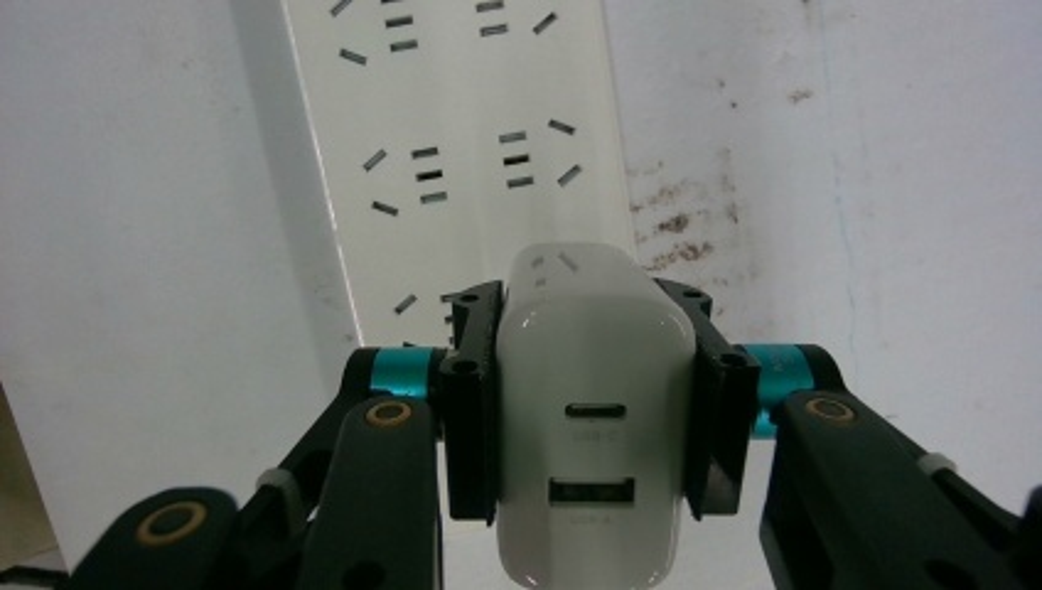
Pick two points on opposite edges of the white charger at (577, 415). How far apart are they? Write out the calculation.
Physical size ≈ 2.8 cm
Endpoints: (499, 414), (683, 417)
Size in pixels = √((683 - 499)² + (417 - 414)²) = 184 px
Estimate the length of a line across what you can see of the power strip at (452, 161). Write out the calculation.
Physical size ≈ 8.4 cm
Endpoints: (322, 178), (616, 140)
Size in pixels = √((616 - 322)² + (178 - 140)²) = 296 px
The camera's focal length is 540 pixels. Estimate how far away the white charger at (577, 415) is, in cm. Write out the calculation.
Depth = focal length · physical size / size in pixels = 540 · 2.8 / 184 = 8.2 cm
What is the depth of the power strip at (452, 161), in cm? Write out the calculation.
Depth = focal length · physical size / size in pixels = 540 · 8.4 / 296 = 15.3 cm
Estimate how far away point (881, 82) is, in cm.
18.1
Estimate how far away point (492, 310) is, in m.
0.096
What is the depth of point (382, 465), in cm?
6.1
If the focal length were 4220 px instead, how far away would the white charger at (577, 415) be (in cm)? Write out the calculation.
Depth = focal length · physical size / size in pixels = 4220 · 2.8 / 184 = 64.2 cm
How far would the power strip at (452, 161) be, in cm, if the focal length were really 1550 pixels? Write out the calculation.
Depth = focal length · physical size / size in pixels = 1550 · 8.4 / 296 = 44.0 cm
